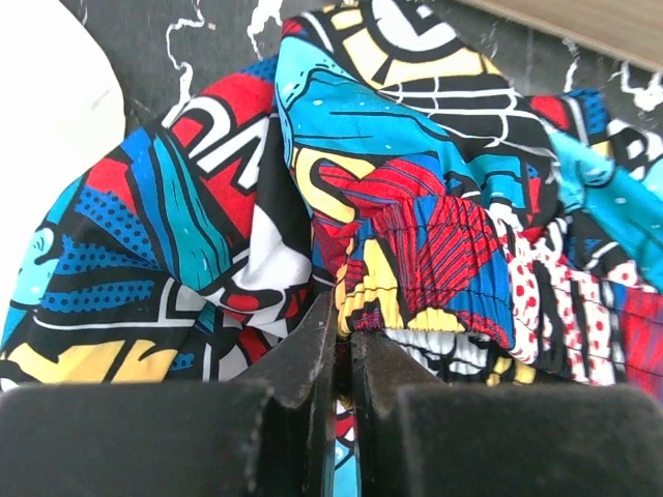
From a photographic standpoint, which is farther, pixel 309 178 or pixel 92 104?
pixel 92 104

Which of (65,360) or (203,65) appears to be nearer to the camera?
(65,360)

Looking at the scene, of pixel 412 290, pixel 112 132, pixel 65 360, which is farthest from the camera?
pixel 112 132

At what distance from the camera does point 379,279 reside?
4.81 inches

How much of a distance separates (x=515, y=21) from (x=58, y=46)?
0.202m

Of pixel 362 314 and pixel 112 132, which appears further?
pixel 112 132

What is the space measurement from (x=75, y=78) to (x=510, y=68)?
19.1 cm

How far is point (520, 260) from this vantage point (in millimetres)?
133

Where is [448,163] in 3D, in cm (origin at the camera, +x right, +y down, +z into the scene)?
(3.7, -2.7, 14.2)

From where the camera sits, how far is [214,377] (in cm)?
18.7

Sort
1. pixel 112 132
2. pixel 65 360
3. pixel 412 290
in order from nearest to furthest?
pixel 412 290
pixel 65 360
pixel 112 132

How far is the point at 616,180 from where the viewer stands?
0.173 metres

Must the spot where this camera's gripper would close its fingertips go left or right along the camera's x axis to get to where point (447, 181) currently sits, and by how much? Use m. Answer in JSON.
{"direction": "right", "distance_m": 0.032}

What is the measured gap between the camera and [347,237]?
134 millimetres

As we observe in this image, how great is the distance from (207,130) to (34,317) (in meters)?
0.089

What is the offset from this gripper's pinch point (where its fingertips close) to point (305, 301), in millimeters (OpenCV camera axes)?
(-14, 1, 19)

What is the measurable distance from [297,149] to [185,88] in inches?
3.75

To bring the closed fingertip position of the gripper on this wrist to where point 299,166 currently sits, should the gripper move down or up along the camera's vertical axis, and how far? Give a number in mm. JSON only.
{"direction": "up", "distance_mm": 45}

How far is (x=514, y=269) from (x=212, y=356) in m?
0.125

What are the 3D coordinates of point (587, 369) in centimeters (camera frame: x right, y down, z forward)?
(8.5, 4.0, 14.4)

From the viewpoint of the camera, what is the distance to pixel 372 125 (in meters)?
0.145

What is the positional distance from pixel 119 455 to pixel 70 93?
0.609 feet

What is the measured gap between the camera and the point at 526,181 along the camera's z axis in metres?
0.151

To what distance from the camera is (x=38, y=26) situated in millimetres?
184

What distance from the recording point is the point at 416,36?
16.0 cm

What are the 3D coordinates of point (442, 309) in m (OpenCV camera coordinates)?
(0.029, 0.016, 0.115)

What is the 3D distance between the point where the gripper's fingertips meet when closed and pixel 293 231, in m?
0.031
